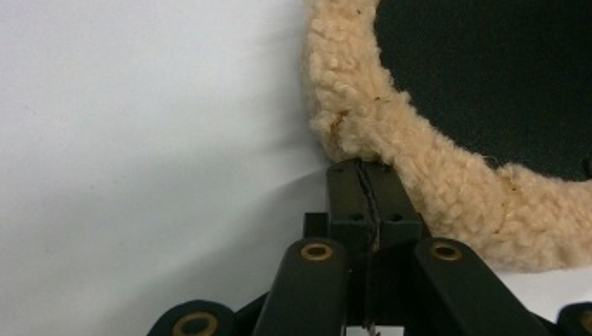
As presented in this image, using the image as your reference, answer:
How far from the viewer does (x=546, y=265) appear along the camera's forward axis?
0.083m

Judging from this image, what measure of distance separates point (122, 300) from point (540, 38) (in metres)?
0.139

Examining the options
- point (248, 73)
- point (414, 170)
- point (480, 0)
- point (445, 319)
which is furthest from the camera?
point (248, 73)

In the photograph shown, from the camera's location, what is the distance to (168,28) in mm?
139

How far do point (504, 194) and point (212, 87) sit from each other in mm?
95

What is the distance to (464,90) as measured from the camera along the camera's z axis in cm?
9.7

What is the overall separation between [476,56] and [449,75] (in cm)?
1.1

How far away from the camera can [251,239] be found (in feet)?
0.355

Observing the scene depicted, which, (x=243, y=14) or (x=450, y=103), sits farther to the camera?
(x=243, y=14)

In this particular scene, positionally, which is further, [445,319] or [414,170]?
[414,170]

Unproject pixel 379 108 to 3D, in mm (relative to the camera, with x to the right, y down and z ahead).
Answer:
(21, -15, 93)

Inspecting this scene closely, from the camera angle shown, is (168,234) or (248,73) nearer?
(168,234)

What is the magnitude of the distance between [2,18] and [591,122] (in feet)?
0.603

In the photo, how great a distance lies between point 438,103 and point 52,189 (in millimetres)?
108

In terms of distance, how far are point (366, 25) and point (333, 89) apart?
2.2 centimetres

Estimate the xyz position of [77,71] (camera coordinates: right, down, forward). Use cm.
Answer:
(-7.0, -3.1, 12.7)

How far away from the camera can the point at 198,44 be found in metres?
0.137

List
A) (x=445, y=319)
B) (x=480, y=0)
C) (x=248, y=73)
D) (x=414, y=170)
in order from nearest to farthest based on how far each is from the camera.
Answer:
(x=445, y=319), (x=414, y=170), (x=480, y=0), (x=248, y=73)

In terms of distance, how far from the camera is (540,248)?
0.268ft

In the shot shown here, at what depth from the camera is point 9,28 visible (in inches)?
5.18

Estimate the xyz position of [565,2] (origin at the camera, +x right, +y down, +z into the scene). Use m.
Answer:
(0.088, -0.054, 0.117)

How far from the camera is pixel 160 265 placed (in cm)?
10.3

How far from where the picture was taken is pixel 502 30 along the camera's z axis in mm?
107
